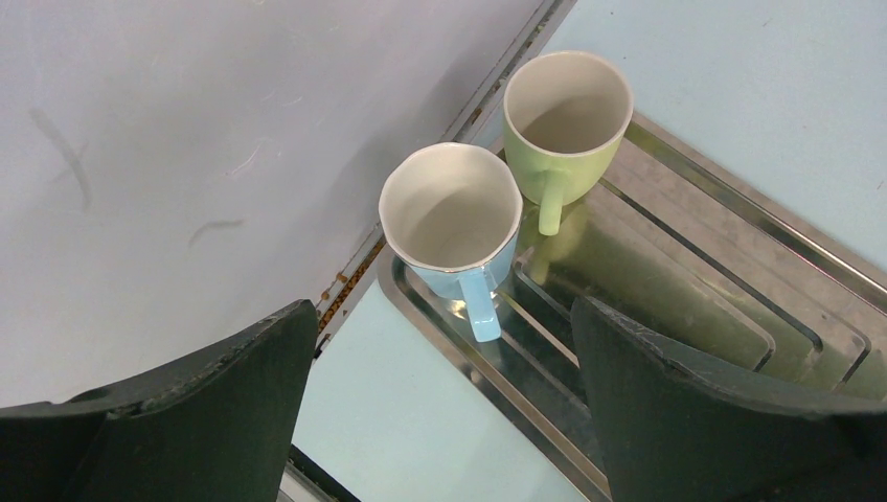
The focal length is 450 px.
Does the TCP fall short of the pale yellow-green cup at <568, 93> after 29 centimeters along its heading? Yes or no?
No.
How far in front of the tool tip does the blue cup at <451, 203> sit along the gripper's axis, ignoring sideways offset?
About 15.8 centimeters, forward only.
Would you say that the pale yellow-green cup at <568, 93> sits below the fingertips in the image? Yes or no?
No.
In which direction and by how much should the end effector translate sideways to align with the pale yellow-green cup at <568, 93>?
Roughly 9.0 centimeters right for the pale yellow-green cup at <568, 93>.
